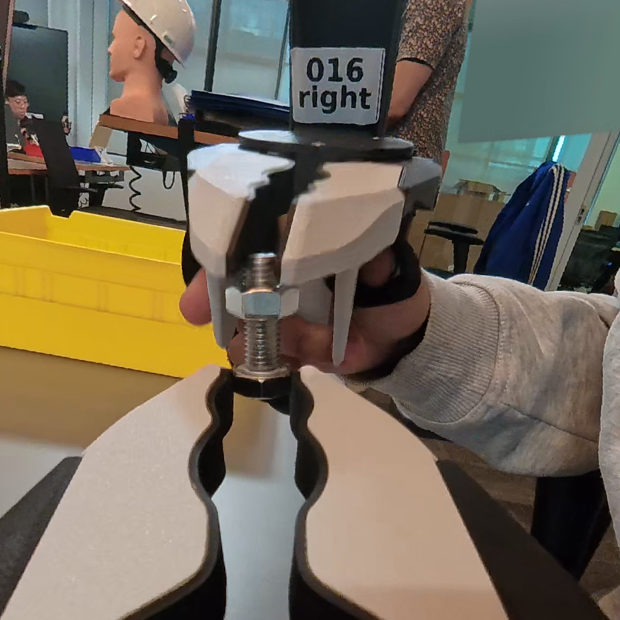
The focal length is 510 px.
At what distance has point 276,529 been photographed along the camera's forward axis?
10.50 inches

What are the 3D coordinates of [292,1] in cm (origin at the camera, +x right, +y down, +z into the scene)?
(-1.0, -11.7, 23.0)

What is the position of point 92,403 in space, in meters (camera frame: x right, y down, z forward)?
(-0.169, 0.075, 0.368)

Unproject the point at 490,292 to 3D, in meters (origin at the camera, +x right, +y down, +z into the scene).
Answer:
(0.103, -0.004, 0.317)

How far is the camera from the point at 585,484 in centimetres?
39.1

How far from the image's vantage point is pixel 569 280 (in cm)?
510.1

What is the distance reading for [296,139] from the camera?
228 mm

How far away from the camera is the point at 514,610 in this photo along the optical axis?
6.4cm

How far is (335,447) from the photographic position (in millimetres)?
95

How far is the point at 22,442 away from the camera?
0.298 m

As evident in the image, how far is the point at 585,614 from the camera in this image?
6.4cm

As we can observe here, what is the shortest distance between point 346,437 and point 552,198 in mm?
2388

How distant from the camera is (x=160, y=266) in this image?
1.329ft
